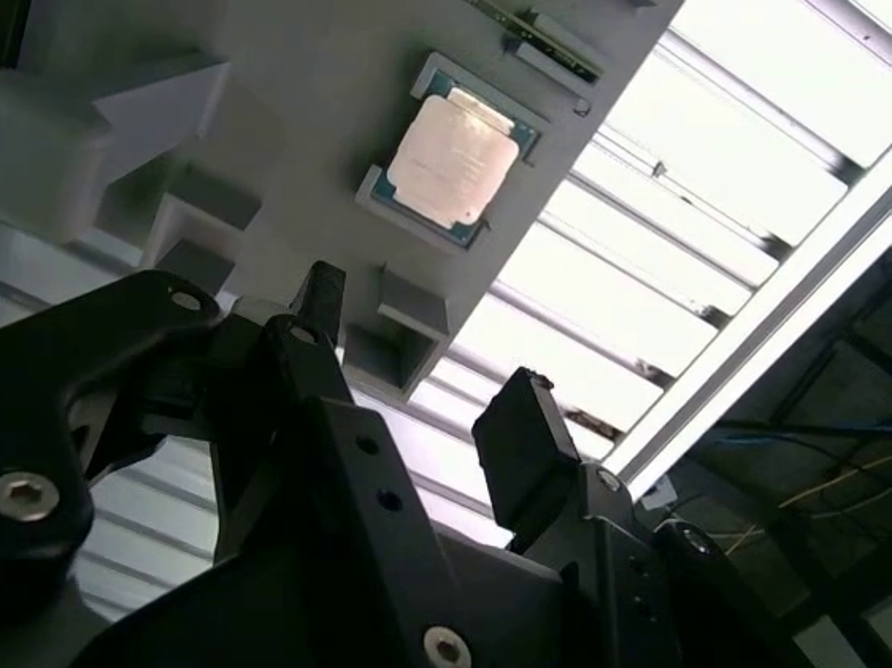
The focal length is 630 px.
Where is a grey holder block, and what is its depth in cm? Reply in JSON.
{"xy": [43, 143], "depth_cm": 13.1}
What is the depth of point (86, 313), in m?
0.09
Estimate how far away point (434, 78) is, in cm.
23.6
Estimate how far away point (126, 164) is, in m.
0.18
